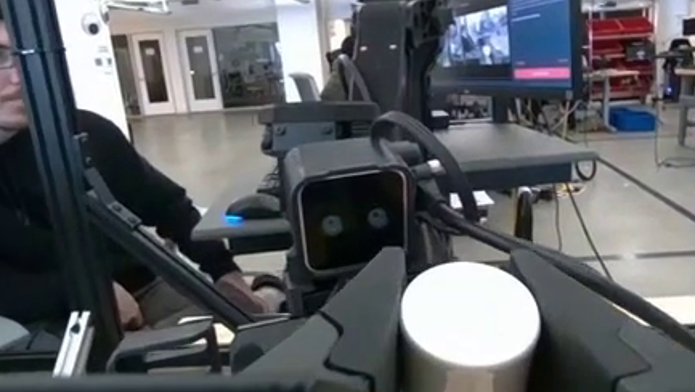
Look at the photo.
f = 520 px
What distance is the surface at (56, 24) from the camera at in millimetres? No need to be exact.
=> 545 mm
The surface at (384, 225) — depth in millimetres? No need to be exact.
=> 213 mm
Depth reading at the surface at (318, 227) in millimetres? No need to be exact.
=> 207 mm
